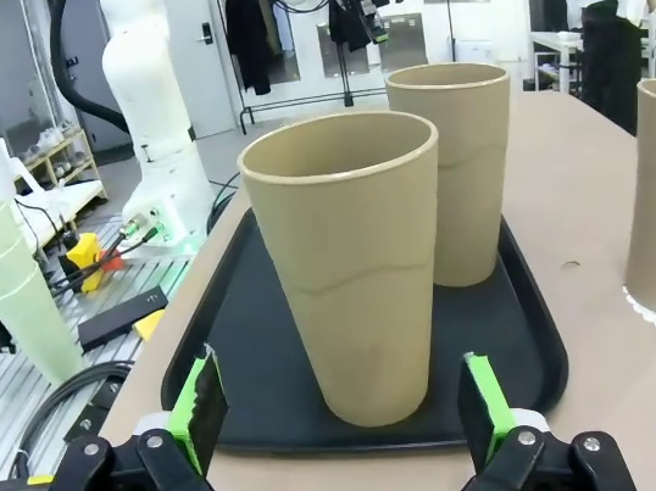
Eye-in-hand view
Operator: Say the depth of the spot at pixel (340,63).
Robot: From where the picture was taken, the spot at pixel (340,63) is about 3.923 m away.
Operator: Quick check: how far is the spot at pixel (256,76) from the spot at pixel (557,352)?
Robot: The 3D distance between the spot at pixel (256,76) and the spot at pixel (557,352) comes to 3.918 m.
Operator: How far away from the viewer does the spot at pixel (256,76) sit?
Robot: From where the picture was taken, the spot at pixel (256,76) is about 3.738 m away.
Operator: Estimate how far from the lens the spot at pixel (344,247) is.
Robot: The camera is separated from the spot at pixel (344,247) by 0.167 m.
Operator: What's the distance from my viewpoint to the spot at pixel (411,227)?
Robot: Relative to the camera, the spot at pixel (411,227) sits at a depth of 0.171 m.
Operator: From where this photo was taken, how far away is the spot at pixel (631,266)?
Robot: The estimated depth of the spot at pixel (631,266) from the camera is 0.278 m.
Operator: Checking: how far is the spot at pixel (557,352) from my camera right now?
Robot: The distance from the camera to the spot at pixel (557,352) is 0.241 m.
